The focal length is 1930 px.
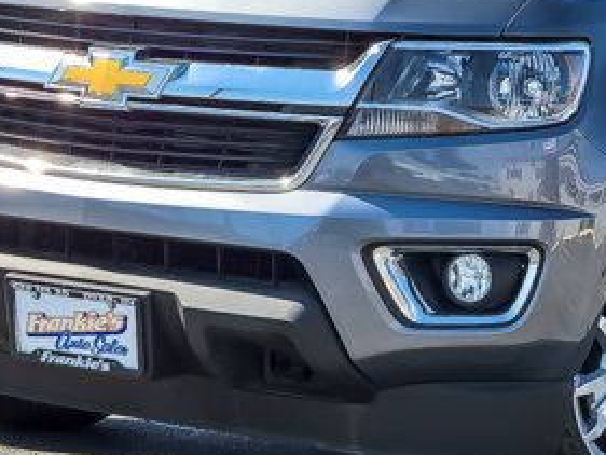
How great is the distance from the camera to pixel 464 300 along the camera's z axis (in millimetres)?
4170

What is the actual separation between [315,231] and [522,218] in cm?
46

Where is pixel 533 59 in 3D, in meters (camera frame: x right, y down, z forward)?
(0.51, -0.37, 4.25)

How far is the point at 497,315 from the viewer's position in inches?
165

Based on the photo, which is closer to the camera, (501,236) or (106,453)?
(501,236)

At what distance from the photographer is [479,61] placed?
4.21 meters

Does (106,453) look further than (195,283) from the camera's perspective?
Yes

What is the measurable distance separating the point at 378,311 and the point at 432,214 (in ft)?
0.77

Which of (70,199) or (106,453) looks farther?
(106,453)

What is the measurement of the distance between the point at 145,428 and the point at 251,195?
5.94 feet

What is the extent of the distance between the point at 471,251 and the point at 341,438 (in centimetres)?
49

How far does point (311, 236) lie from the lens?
13.4ft

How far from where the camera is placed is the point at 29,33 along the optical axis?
14.9ft

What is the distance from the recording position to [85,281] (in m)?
4.27

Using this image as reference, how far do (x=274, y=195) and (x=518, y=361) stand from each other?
0.64 metres

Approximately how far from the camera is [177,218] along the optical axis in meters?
4.16

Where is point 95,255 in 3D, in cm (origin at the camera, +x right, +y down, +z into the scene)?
(-46, 6, 432)

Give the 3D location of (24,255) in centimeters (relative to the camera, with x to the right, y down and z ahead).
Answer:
(-62, 6, 439)

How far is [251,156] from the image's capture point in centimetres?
421

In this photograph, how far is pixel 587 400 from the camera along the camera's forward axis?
4.50 m
